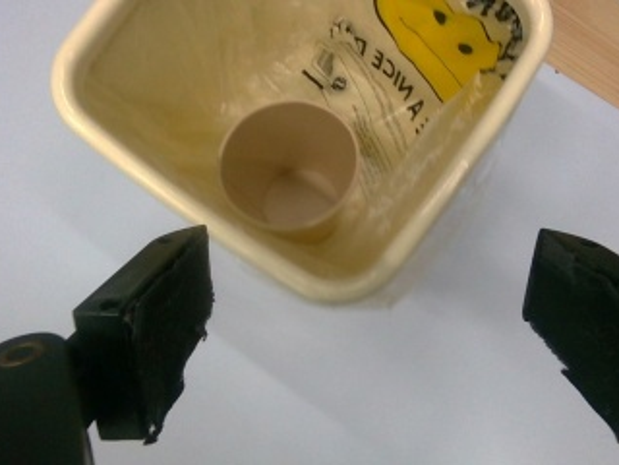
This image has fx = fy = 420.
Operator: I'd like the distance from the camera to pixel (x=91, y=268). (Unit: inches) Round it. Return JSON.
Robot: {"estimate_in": 12}
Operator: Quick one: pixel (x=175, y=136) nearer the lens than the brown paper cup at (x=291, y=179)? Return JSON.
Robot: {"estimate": true}
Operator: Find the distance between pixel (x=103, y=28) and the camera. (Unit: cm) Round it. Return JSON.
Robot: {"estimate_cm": 17}
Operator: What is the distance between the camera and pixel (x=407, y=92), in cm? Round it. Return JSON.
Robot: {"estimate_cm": 28}
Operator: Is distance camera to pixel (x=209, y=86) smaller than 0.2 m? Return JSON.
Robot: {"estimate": false}
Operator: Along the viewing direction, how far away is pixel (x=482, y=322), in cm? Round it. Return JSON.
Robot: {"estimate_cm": 29}
